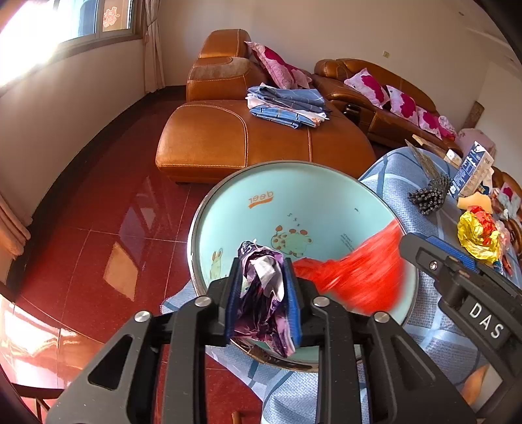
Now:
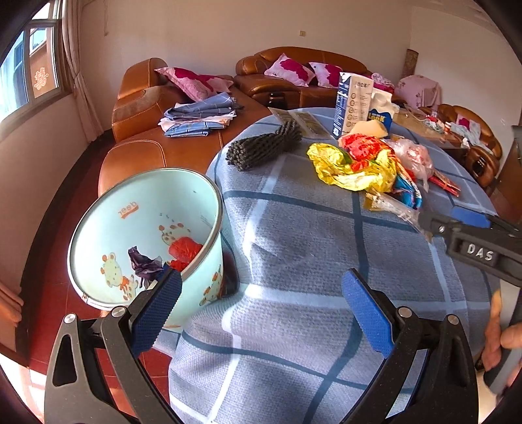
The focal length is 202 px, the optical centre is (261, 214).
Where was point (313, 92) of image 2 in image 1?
[386, 116]
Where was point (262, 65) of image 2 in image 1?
[343, 73]
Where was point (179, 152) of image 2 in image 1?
[264, 135]
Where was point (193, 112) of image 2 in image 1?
[285, 99]
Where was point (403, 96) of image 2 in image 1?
[460, 146]
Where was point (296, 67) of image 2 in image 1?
[375, 85]
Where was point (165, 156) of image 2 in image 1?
[248, 134]
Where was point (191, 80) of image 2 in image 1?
[279, 64]
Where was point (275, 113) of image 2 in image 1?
[413, 150]
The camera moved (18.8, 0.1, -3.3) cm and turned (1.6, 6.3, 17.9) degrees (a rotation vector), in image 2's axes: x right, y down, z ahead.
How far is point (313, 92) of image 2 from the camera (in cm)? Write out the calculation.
In image 1: (386, 116)
Lens distortion: too large to triangulate
Depth ~ 166.6 cm
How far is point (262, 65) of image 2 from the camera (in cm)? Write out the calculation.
In image 1: (343, 73)
Lens distortion: too large to triangulate
Depth ~ 184.0 cm
